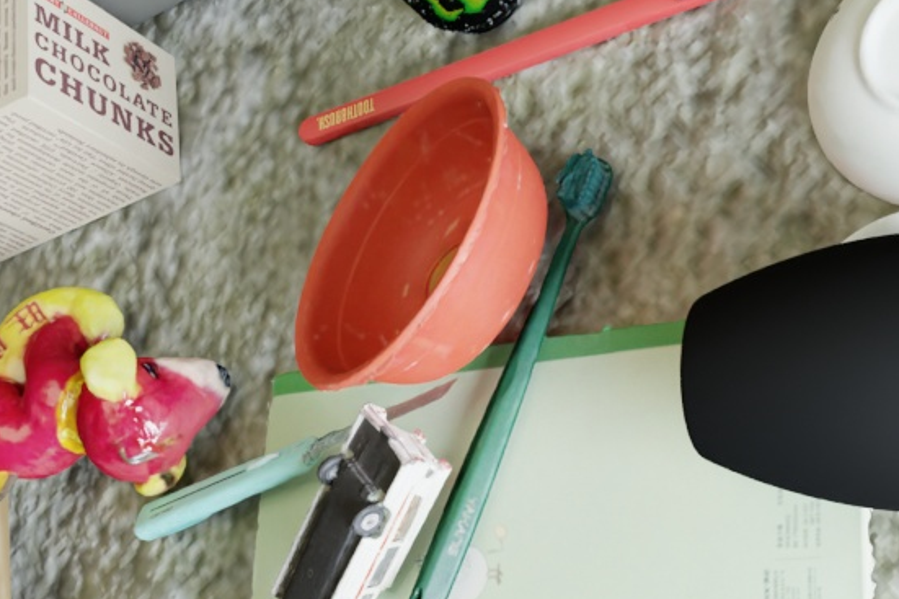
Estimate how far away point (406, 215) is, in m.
0.542
